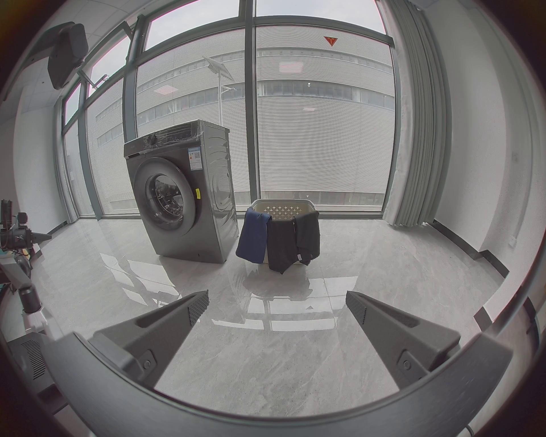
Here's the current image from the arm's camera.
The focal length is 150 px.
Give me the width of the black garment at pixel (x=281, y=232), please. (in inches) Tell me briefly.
6.1 in or so.
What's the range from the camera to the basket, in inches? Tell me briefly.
39.5 in, roughly.
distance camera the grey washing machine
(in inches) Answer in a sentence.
That's 25.4 in.
